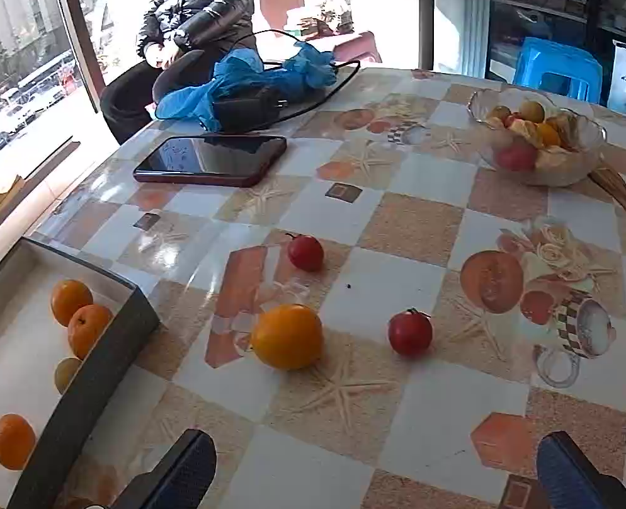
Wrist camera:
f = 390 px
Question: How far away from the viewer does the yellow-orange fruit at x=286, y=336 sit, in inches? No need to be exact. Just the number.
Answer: 7

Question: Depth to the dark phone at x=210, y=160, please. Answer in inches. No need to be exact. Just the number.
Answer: 14

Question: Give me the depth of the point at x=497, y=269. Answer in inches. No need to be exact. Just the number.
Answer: 9

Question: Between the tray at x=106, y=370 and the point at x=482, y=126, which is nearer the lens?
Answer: tray at x=106, y=370

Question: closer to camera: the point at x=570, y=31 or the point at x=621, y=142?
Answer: point at x=621, y=142

